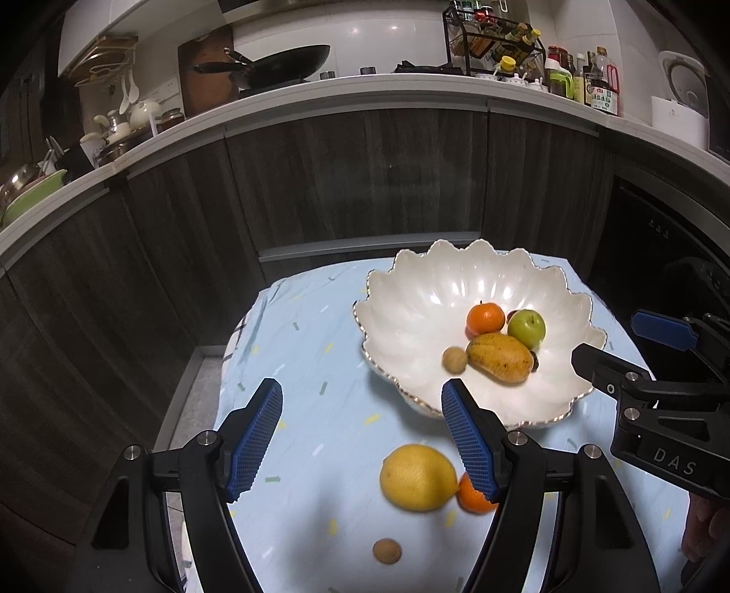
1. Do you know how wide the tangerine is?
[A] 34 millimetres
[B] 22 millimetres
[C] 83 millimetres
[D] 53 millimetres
[A]
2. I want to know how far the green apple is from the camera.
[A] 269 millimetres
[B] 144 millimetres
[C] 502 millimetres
[A]
